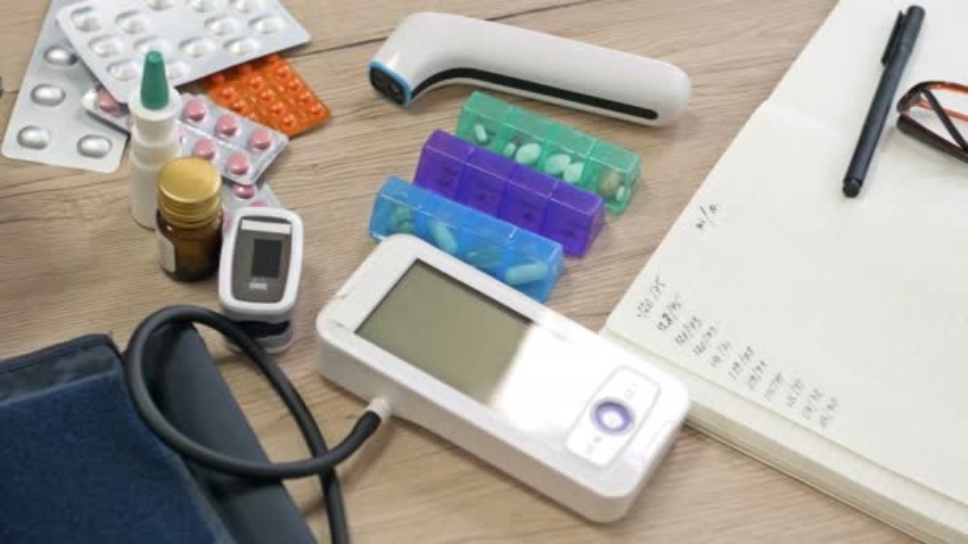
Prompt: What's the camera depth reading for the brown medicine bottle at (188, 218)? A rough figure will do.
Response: 88 centimetres

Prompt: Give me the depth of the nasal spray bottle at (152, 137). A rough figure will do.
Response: 90 centimetres

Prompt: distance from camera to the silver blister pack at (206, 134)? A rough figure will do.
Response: 95 centimetres

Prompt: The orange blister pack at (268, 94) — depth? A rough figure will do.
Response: 99 centimetres

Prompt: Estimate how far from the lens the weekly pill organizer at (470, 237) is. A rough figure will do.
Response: 92 centimetres

